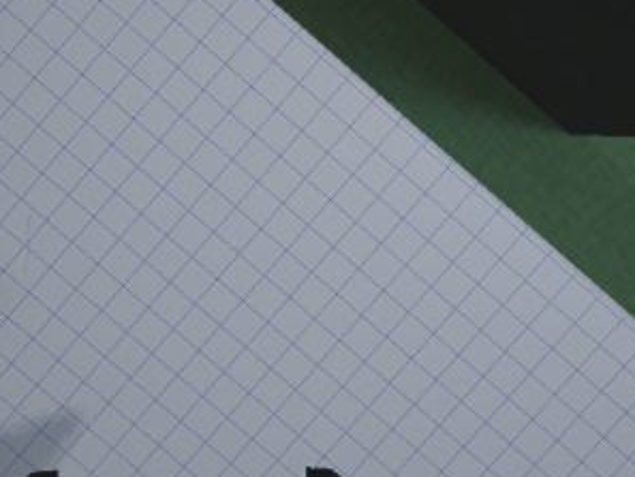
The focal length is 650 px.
<question>Camera-to-spot at pixel 411,247 range? Roughly is fine.</question>
<answer>25 centimeters</answer>
<question>distance camera the spot at pixel 445,1
Roughly is fine.</question>
<answer>103 centimeters</answer>
<question>depth from camera for the spot at pixel 424,354
Roughly is fine.</question>
<answer>26 centimeters</answer>
<question>Judge whether the spot at pixel 39,390 lies more than 10 centimeters away from the camera.</question>
<answer>yes</answer>
